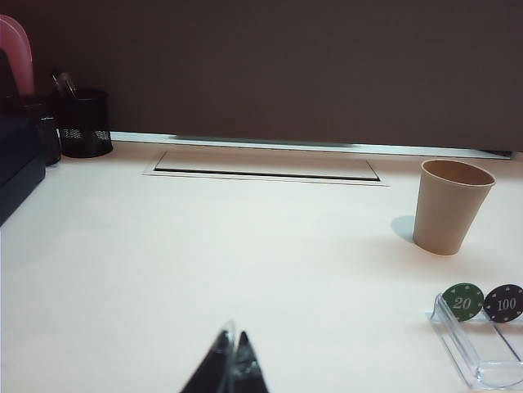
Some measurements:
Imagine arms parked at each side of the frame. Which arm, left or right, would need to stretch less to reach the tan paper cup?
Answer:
right
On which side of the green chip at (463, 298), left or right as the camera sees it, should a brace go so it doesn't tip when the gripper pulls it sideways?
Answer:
left
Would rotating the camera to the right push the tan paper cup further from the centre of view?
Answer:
no
